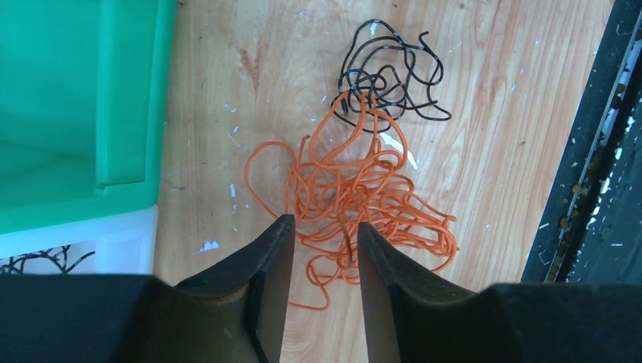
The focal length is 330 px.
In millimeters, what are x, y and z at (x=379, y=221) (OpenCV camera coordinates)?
(34, 23, 209)

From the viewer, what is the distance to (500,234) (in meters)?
0.229

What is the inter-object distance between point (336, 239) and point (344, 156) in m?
0.057

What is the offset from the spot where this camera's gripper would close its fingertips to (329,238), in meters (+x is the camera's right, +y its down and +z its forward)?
(0.003, 0.017, 0.065)

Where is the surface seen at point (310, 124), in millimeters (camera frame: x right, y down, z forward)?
(-10, -36, 194)

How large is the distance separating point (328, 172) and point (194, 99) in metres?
0.089

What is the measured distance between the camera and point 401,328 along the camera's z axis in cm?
6.2

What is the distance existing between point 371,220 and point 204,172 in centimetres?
10.8

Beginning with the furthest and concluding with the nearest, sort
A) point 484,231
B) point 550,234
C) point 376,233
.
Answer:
point 550,234, point 484,231, point 376,233

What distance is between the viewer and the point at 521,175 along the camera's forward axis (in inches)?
8.51

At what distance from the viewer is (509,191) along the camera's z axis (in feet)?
0.719

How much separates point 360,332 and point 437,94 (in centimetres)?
17.8

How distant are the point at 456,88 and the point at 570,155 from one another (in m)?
0.102

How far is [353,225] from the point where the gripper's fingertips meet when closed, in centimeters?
6.4

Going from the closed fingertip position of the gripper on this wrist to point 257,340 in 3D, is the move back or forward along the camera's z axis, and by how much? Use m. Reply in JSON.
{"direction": "back", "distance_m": 0.071}

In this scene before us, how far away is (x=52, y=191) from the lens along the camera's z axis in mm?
141

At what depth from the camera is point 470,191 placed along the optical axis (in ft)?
0.711

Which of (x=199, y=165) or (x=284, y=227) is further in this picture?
(x=199, y=165)

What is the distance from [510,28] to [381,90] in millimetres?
82

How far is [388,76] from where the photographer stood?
18.9 centimetres

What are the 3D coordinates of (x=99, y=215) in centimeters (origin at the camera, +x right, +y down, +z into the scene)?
(-10.4, 1.4, 14.8)

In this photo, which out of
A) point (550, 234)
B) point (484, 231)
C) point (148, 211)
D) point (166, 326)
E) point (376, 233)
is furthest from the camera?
point (550, 234)

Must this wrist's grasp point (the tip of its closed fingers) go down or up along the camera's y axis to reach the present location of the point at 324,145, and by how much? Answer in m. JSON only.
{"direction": "up", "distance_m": 0.042}

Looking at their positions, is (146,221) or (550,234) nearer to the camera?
(146,221)

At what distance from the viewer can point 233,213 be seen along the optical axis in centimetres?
20.8

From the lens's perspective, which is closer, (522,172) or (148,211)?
(148,211)

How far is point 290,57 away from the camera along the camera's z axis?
182mm
